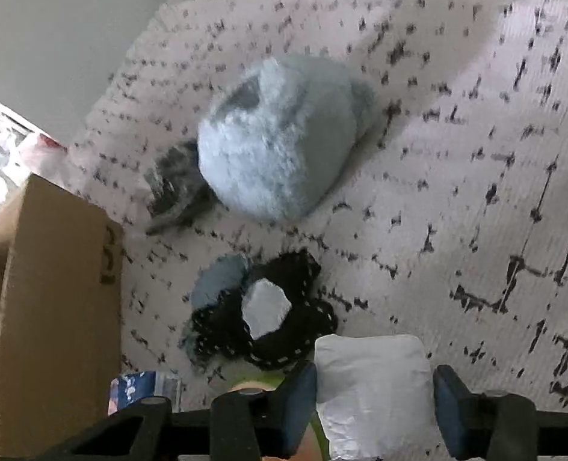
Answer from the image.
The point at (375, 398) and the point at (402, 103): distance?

roughly 0.17 m

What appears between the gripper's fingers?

A white, squarish object

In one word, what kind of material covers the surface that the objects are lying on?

Fabric

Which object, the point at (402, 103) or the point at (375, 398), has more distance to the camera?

That's the point at (402, 103).

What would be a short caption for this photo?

Gripper above scattered soft items

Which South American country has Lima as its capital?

Lima is the capital of Peru.

